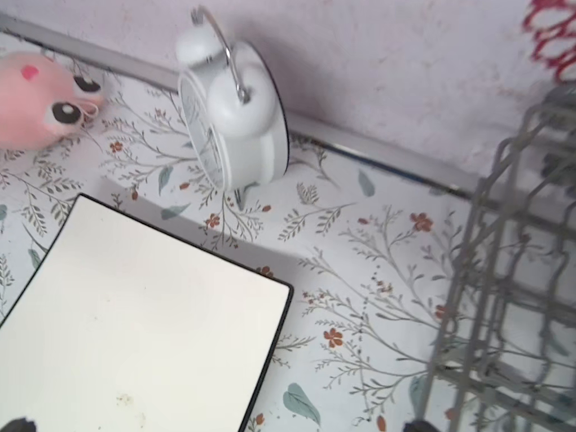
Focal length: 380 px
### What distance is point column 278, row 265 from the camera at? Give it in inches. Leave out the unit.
13.5

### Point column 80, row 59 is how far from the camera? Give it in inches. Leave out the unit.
18.4

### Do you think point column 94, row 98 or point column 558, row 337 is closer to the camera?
point column 558, row 337

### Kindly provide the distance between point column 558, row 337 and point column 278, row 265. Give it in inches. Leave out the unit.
8.4

